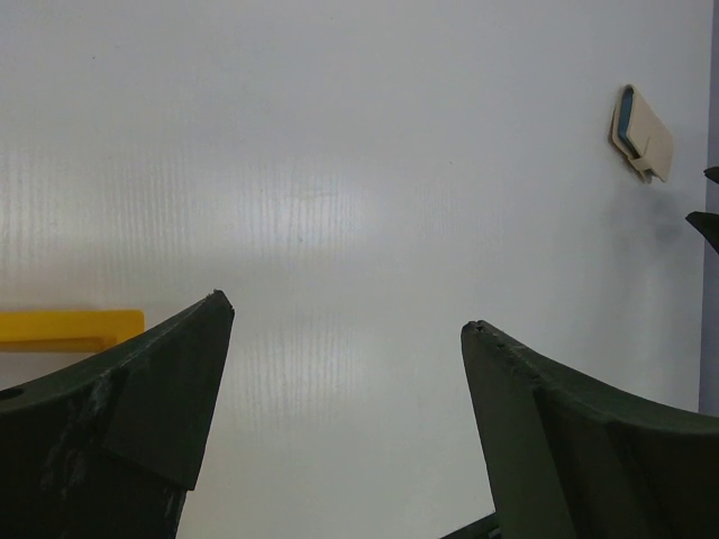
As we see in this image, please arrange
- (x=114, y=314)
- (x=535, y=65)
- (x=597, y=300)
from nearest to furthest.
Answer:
(x=114, y=314) < (x=535, y=65) < (x=597, y=300)

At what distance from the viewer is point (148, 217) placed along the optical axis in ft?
0.801

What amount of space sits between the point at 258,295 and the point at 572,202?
355 mm

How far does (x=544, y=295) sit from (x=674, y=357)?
1.077 feet

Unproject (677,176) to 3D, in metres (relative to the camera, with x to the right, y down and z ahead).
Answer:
(0.437, -0.136, 0.602)

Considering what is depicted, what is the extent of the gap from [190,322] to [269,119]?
189 mm

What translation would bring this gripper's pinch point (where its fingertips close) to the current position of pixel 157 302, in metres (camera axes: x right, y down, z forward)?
(-0.110, -0.003, 0.099)

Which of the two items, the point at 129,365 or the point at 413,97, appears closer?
the point at 129,365

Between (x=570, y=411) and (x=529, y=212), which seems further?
(x=529, y=212)

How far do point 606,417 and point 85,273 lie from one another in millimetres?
245

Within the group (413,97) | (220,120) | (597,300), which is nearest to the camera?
(220,120)

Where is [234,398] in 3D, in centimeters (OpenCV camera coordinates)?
(-8.1, 7.7, 27.6)

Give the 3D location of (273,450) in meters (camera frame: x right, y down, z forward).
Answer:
(-0.059, 0.117, 0.292)

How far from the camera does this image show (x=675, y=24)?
0.577 meters

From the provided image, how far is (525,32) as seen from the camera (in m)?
0.412

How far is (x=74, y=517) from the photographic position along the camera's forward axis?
0.234 feet

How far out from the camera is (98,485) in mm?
77

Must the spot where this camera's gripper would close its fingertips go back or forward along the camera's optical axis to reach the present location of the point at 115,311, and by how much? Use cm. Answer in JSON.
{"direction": "forward", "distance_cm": 2.1}

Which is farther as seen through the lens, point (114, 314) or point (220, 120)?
point (220, 120)

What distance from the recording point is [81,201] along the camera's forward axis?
0.743 ft

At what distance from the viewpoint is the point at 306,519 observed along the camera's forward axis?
0.308 m

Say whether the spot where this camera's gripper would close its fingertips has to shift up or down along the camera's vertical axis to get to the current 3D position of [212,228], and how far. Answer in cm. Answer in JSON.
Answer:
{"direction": "up", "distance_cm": 4.7}

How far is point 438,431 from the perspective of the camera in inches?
14.71

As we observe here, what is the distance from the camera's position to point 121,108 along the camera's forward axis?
23.5 cm

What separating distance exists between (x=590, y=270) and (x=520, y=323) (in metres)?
0.131

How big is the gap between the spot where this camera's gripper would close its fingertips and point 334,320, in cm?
16.5

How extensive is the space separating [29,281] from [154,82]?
0.124m
